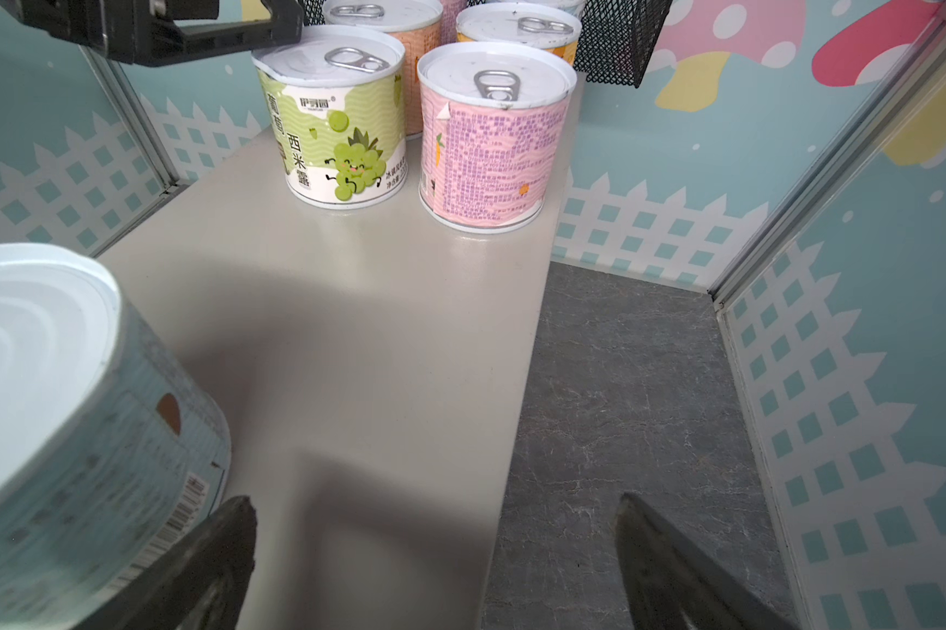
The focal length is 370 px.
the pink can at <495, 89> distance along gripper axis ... 5.0 inches
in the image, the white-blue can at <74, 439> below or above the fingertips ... above
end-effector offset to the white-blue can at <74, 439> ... 2.6 inches left, 1.5 inches up and 0.4 inches back
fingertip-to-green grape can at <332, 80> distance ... 6.6 inches
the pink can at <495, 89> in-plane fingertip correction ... 1.2 inches right and 3.8 inches up
